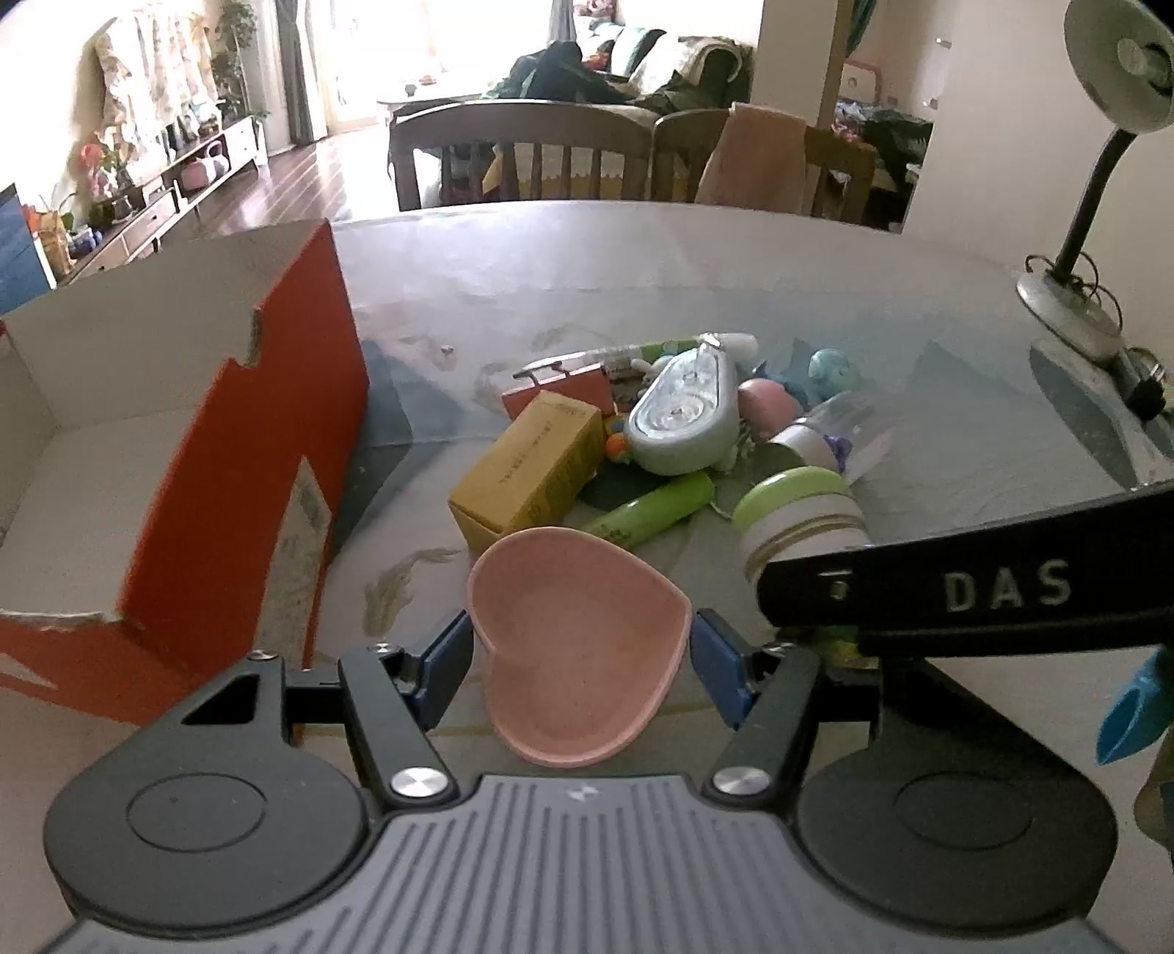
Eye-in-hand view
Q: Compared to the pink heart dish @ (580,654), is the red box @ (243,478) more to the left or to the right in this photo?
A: left
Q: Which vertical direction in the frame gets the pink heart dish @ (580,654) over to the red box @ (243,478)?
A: up
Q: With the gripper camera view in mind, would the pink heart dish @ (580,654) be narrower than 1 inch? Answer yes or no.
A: no
